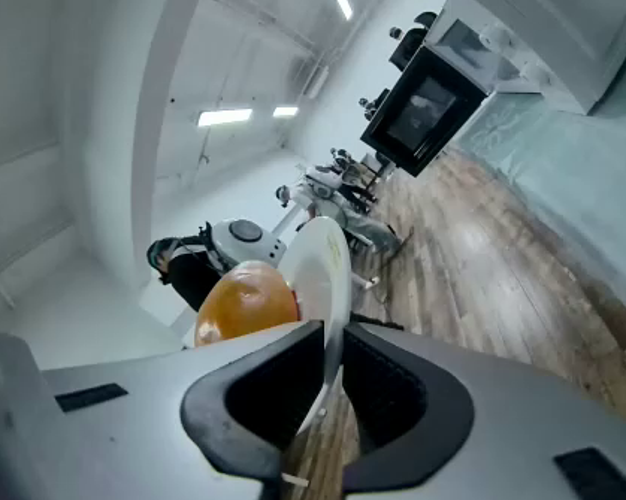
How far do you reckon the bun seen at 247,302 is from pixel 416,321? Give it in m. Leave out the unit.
1.669
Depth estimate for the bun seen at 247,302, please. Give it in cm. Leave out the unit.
14.6
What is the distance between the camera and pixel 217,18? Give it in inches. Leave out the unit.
73.7
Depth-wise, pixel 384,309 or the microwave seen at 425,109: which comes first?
microwave seen at 425,109
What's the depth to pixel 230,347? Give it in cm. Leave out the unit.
8.3
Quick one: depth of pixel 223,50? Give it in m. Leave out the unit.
2.370
